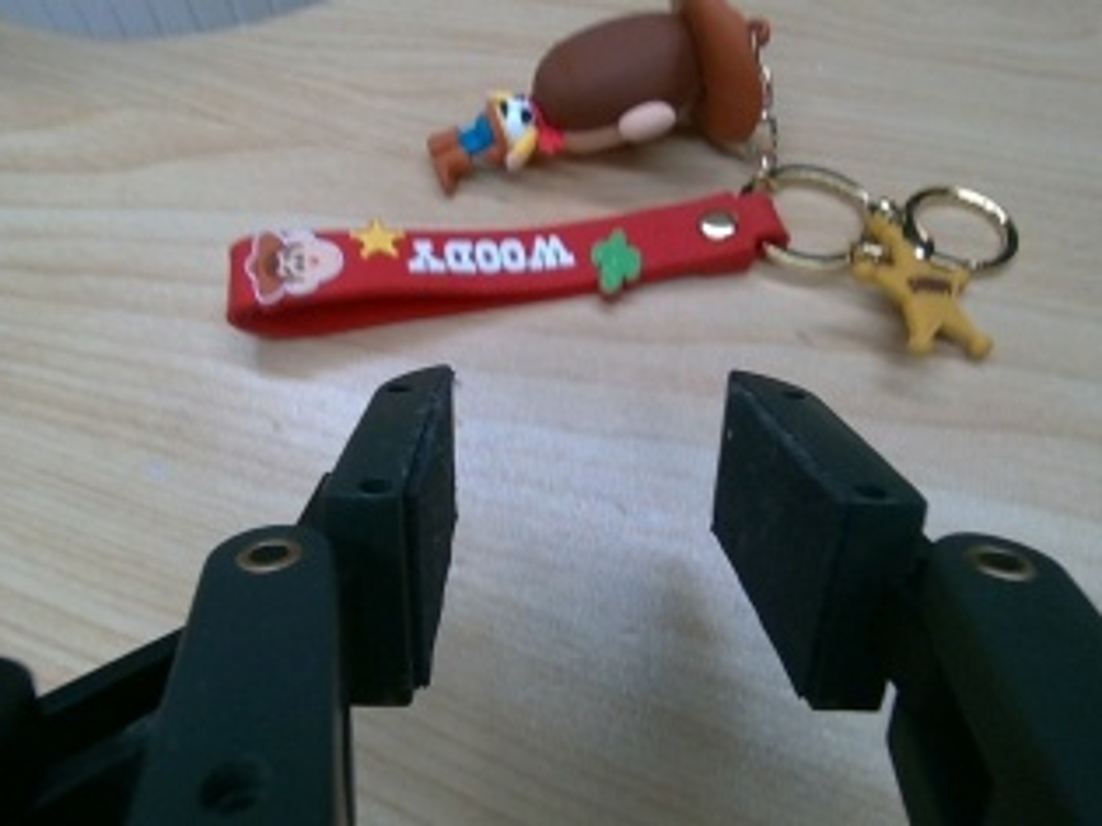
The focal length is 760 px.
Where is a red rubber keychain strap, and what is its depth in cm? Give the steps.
Position in the image: (320, 281)
Opposite edges: (233, 288), (787, 236)
Size in pixels = sqrt((787 - 233)^2 + (288 - 236)^2) = 556 px
True size: about 10.8 cm
Distance from the camera = focal length * true size / size in pixels = 760 * 10.8 / 556 = 14.8 cm
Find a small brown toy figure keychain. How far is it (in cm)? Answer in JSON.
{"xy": [655, 71], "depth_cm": 15.4}
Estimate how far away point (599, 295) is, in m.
0.153
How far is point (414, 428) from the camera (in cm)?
8.7
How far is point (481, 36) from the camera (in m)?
0.199
